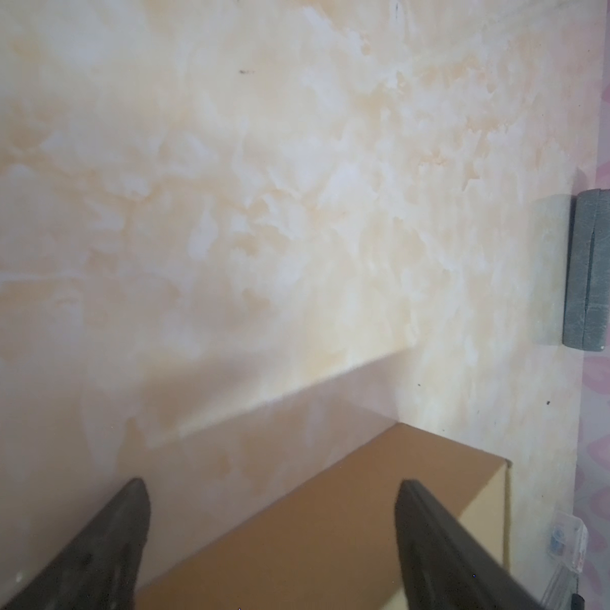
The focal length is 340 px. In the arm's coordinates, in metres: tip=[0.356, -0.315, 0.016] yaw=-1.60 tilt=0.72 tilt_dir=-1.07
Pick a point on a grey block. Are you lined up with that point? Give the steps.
Grey block: at (592, 255)
Spot straight below the gripper: (218, 458)
Error right in the picture ≈ 0.440 m
Error up in the picture ≈ 0.065 m
Picture right, in the arm's axes = (cos(yaw), sin(yaw)) = (cos(-1.60), sin(-1.60)) = (-0.029, -1.000)
Picture up, in the arm's axes = (-sin(yaw), cos(yaw)) = (1.000, -0.029)
Move = error right · picture right + error up · picture up = 0.440 · (-0.029, -1.000) + 0.065 · (1.000, -0.029) = (0.052, -0.442) m
Target = tip + move = (0.356, -0.315) + (0.052, -0.442) = (0.408, -0.757) m
Distance to move = √(0.052² + (-0.442)²) = 0.445 m
Lined up (within 0.02 m)? 0.445 ≥ 0.02, so no
